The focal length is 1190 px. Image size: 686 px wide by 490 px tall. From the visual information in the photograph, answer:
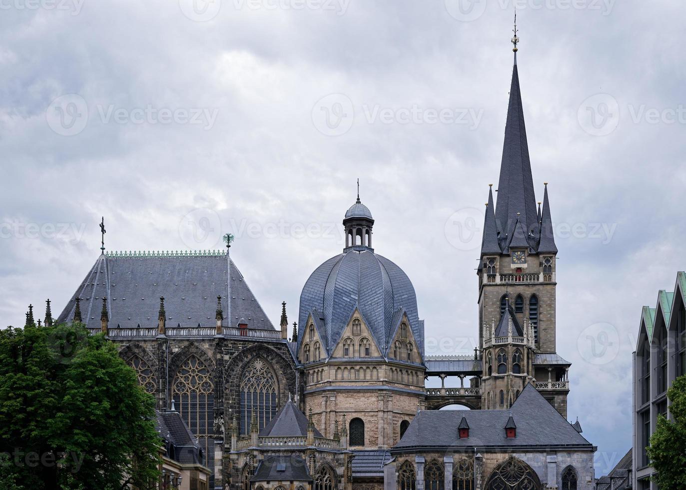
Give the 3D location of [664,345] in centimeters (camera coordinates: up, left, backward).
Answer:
(-573, -1833, -6794)

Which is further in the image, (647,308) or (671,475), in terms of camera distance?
(647,308)

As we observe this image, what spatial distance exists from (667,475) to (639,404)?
66.3 feet

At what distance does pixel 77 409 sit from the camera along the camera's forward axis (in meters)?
61.2

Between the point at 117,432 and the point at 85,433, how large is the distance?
8.03 ft

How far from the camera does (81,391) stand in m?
61.1

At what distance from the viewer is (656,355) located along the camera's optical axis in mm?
69500

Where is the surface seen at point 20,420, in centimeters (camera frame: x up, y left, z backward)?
(-878, 1615, -5978)

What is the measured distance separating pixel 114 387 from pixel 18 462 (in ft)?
21.5

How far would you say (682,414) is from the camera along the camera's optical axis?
53.1 meters

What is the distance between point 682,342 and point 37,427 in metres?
34.1

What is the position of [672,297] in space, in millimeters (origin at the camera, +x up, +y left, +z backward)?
(-2975, -18609, -67312)

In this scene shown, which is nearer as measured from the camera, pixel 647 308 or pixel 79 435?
pixel 79 435

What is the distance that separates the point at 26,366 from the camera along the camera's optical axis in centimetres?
6159

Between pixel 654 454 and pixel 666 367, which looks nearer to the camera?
pixel 654 454

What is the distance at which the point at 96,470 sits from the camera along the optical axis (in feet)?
204

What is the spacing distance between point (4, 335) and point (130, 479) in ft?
33.9

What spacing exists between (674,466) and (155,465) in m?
29.8

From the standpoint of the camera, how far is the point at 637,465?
237 feet

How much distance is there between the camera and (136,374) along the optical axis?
67.2 metres

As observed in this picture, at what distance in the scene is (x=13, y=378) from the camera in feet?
198
